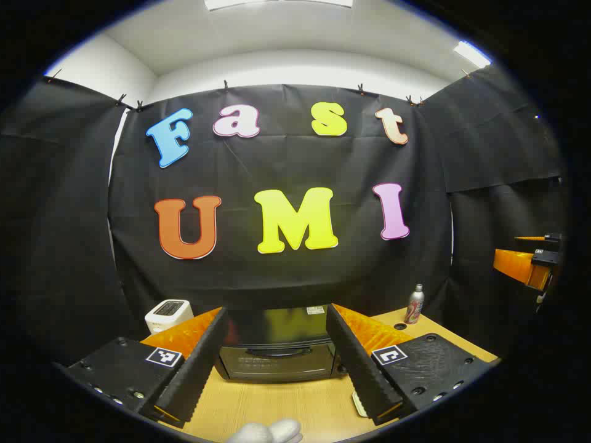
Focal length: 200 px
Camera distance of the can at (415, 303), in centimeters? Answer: 52.8
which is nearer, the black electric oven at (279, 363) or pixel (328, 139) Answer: black electric oven at (279, 363)
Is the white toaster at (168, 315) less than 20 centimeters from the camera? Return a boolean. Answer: False
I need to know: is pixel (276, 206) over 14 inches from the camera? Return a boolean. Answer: True
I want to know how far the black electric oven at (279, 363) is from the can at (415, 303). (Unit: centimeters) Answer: 49.8
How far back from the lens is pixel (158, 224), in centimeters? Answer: 67.4
